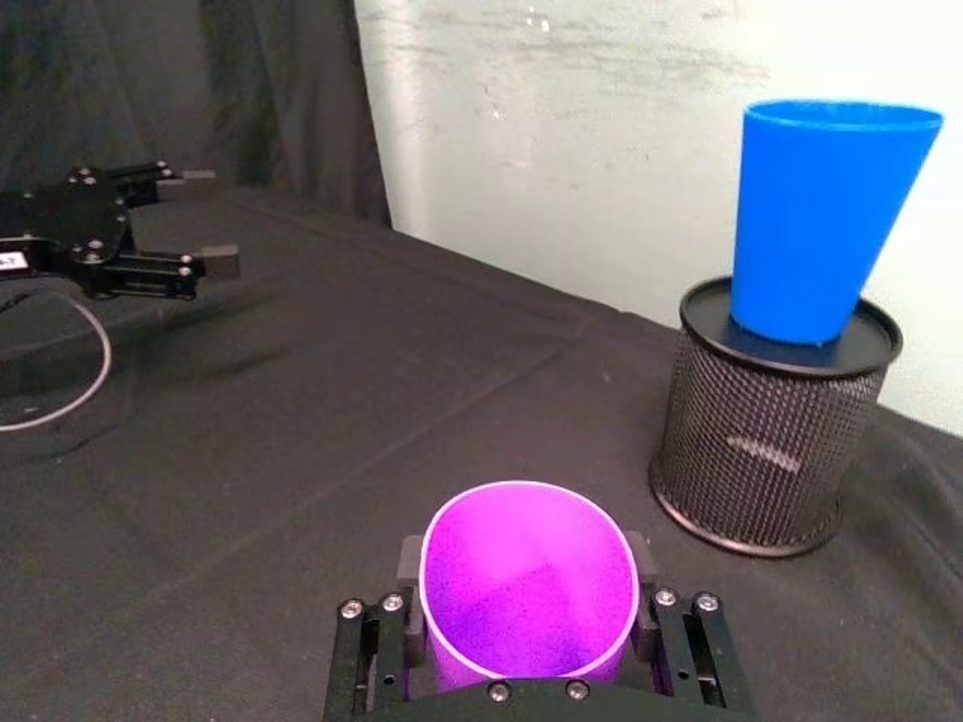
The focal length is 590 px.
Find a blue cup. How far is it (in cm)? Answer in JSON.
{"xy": [831, 166], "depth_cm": 19.0}
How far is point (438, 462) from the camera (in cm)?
31.9
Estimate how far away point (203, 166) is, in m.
0.796
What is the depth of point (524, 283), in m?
0.511
